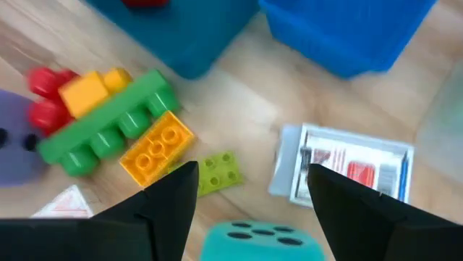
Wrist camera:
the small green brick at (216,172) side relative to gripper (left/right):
left
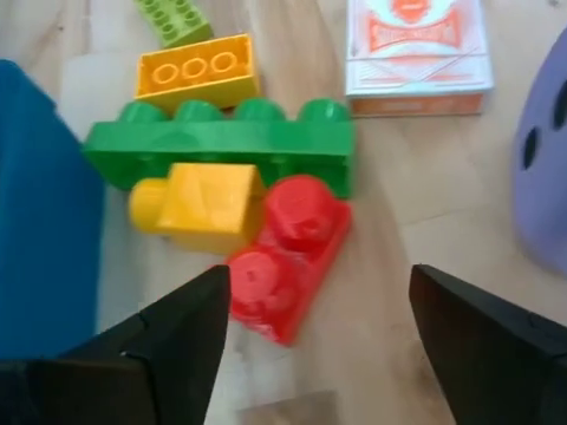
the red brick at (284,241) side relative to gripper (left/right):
left
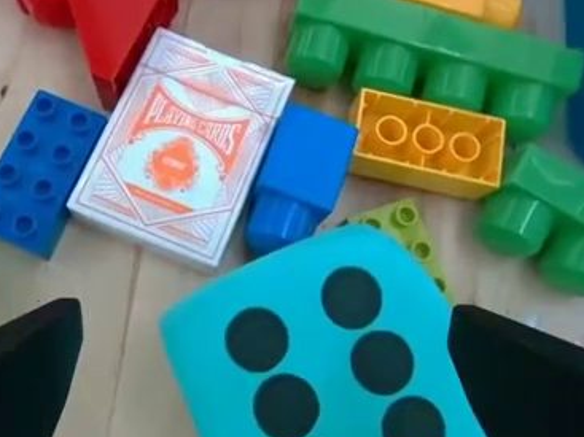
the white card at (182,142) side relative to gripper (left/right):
left
